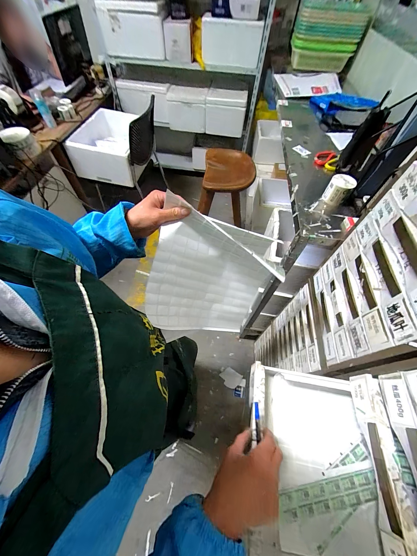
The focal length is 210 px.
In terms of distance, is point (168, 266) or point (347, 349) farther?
point (347, 349)

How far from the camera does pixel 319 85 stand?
41.91 inches

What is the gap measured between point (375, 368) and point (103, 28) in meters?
2.86

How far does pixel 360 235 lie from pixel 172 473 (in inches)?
53.73

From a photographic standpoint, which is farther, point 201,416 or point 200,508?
point 201,416

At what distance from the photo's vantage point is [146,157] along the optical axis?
133.9 cm

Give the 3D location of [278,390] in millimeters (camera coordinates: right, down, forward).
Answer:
(149, 241, 442)

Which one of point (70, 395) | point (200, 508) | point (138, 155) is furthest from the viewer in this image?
point (138, 155)

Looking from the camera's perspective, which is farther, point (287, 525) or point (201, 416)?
point (201, 416)

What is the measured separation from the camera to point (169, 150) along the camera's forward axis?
2.03 m

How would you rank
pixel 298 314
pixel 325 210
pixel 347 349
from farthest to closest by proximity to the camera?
pixel 298 314
pixel 325 210
pixel 347 349

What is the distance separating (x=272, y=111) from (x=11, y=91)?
5.926 feet

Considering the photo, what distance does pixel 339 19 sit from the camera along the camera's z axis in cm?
108.5

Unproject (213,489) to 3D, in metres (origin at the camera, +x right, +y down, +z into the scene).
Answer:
(0.007, 0.287, 0.279)

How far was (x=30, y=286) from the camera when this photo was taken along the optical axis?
190mm

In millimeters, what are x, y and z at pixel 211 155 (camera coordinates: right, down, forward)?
(15, -716, 1209)

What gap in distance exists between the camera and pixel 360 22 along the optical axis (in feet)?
3.66

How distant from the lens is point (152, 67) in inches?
61.42

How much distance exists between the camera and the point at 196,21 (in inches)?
57.21

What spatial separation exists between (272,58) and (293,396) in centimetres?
257.9

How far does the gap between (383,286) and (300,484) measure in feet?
1.27

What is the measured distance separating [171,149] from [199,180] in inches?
15.17

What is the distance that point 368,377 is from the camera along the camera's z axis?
37.2 centimetres
